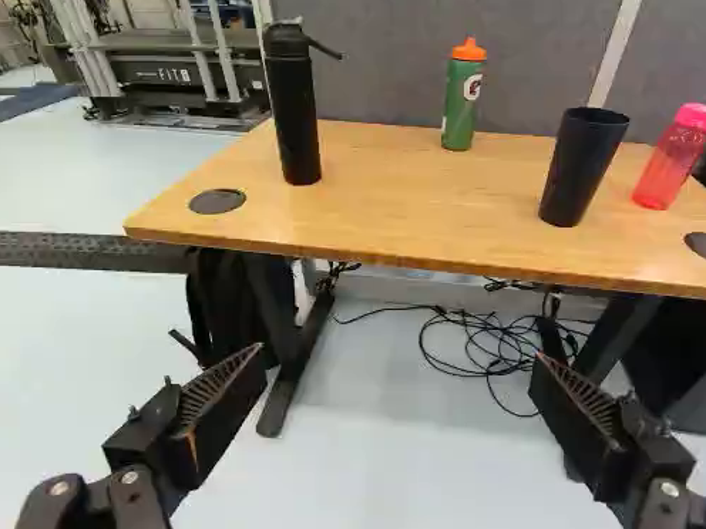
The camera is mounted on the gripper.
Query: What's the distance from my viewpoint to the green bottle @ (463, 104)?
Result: 0.735 metres
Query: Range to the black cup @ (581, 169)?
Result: 0.457 metres
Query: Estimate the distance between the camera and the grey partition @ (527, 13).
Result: 0.755 metres
